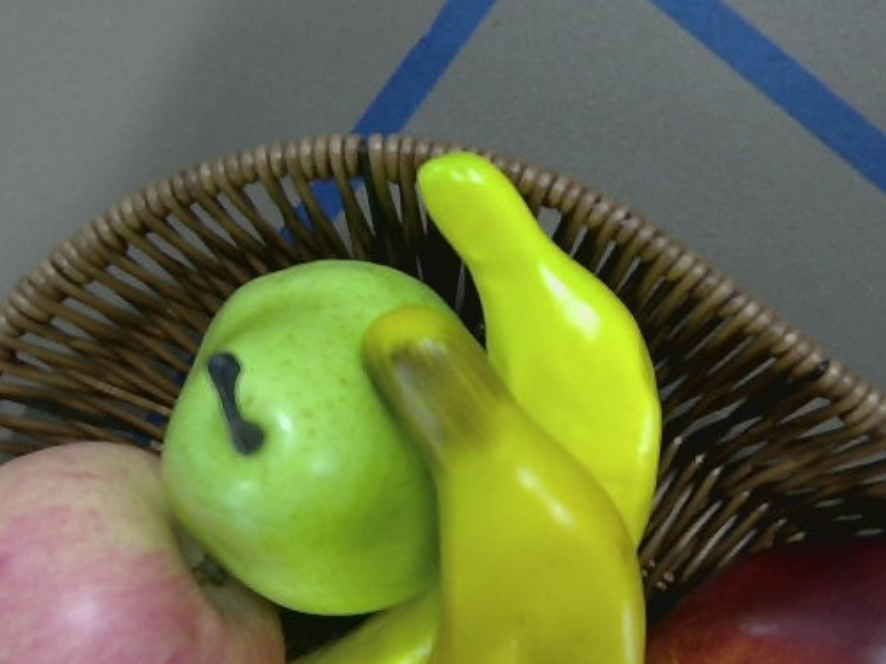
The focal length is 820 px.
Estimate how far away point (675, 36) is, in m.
0.20
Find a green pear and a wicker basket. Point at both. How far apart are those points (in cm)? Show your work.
Green pear: at (296, 477), depth: about 13.3 cm
Wicker basket: at (785, 447), depth: about 18.6 cm
Offset in the image plane: about 10.0 cm
Depth offset = 18.6 - 13.3 = 5.3 cm
Distance = sqrt(offset in the image plane^2 + depth offset^2) = sqrt(10.0^2 + 5.3^2) = 11.3 cm
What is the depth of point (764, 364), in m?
0.17
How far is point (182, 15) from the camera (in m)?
0.21
